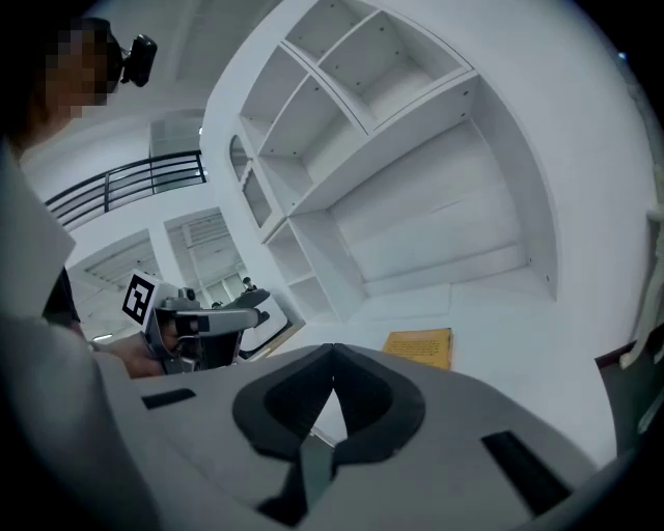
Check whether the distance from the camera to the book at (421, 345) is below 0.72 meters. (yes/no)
yes

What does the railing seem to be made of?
It seems to be made of dark metal.

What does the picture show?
A wide-angle view over a gripper's dark jaws shows a white desk with built-in shelves, while a person at the left holds another gripper device.

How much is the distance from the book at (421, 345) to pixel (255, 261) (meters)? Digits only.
1.650

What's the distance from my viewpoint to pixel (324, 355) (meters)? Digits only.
0.094

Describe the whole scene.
A white desk with mostly empty shelves above it fills the middle of the view, with a yellow book-like item lying on the desktop. A person on the left, with a blurred face and a device on their head, holds a gripper bearing a black-and-white square marker. Behind them is a bright white interior with a dark railing higher up, and the dark jaws of the camera's own gripper are in the foreground.

